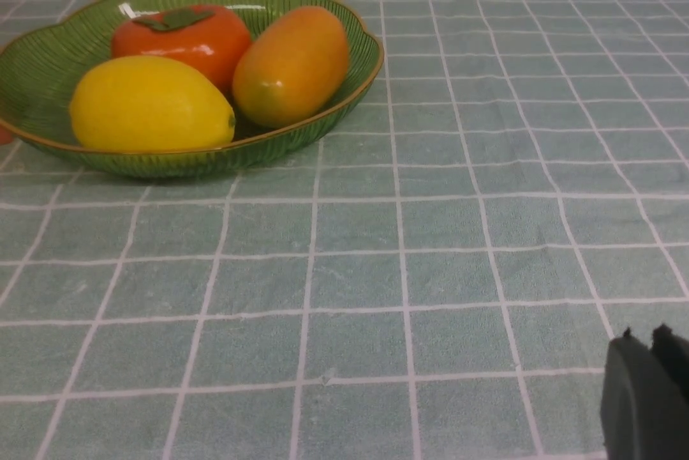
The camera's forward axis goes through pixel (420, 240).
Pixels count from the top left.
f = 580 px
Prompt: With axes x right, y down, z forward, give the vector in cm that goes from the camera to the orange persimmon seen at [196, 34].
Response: (-14.4, -13.3, 37.6)

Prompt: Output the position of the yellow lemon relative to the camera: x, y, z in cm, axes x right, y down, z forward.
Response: (-14.9, -7.4, 32.0)

